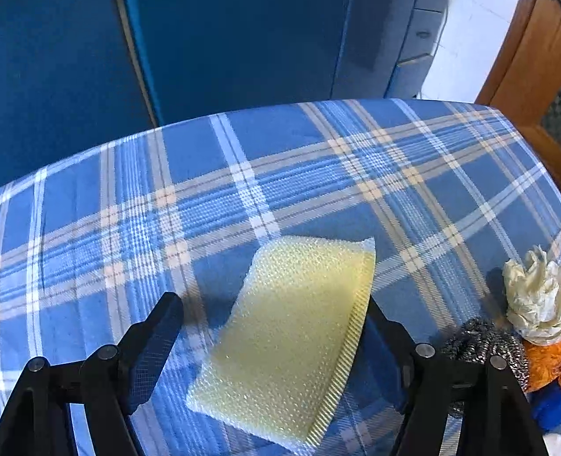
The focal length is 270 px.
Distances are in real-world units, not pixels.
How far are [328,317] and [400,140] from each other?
0.486 feet

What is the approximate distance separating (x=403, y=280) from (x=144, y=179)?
0.524 feet

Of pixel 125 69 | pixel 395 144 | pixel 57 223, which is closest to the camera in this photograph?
pixel 57 223

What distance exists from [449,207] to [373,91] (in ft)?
2.784

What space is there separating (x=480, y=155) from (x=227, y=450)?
27.0 centimetres

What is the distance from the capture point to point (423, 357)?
67mm

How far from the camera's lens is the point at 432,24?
0.743 m

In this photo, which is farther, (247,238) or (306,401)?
(247,238)

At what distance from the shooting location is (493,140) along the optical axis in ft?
0.651

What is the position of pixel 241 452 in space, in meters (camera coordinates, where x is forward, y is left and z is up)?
(0.087, 0.015, -0.096)

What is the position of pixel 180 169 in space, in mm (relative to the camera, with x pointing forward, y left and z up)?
(157, 61, 36)

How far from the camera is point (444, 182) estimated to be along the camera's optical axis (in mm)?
164

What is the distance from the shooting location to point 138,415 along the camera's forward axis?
90 millimetres

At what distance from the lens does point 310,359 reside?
0.086 m

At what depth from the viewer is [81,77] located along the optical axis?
233mm

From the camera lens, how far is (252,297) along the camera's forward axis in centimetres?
10.1

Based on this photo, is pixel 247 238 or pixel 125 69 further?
pixel 125 69

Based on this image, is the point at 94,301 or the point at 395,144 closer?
the point at 94,301

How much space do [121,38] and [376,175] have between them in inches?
13.25

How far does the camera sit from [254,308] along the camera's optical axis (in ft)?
0.321

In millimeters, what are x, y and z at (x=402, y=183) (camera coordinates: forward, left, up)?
(160, -78, 28)

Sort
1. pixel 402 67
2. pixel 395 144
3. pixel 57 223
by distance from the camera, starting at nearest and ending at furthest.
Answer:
pixel 57 223 → pixel 395 144 → pixel 402 67

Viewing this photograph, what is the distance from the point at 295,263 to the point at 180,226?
69mm
